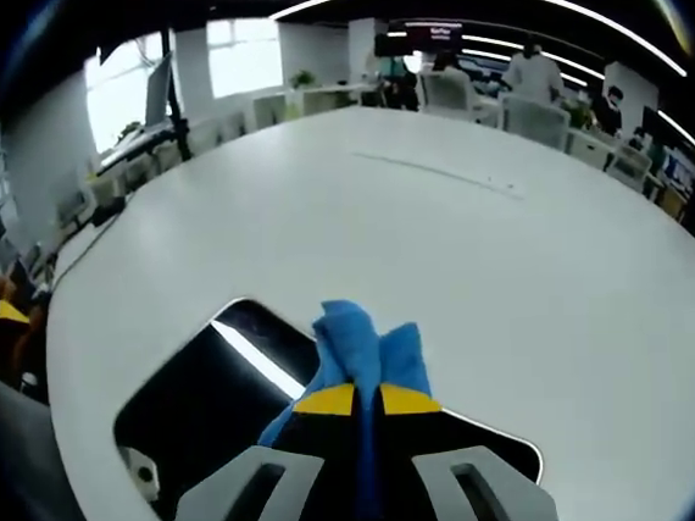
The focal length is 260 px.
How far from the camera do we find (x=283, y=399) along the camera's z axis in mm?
122

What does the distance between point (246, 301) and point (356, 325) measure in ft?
0.30

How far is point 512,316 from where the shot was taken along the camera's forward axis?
6.21 inches

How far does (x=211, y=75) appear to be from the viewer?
322.2cm

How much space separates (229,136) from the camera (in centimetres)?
401.2

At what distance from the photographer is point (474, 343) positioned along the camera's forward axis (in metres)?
0.15

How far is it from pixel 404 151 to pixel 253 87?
5.02 meters

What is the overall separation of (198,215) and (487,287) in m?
0.34

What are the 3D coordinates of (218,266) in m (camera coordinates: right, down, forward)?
(-0.119, 0.005, 0.218)

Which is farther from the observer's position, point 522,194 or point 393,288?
point 522,194

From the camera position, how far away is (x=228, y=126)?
12.862 ft

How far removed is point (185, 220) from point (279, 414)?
0.951 feet

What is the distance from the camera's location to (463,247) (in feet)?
0.72

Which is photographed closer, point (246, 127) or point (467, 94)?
point (467, 94)

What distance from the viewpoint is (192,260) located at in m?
0.23

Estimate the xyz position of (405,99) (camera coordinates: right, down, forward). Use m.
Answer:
(0.841, -2.407, 3.239)

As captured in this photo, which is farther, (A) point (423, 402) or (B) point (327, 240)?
(B) point (327, 240)

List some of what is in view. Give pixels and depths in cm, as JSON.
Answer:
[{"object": "crumpled blue cleaning cloth", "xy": [359, 344], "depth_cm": 11.9}, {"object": "broad white rounded worktop", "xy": [462, 240], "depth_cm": 22.7}]
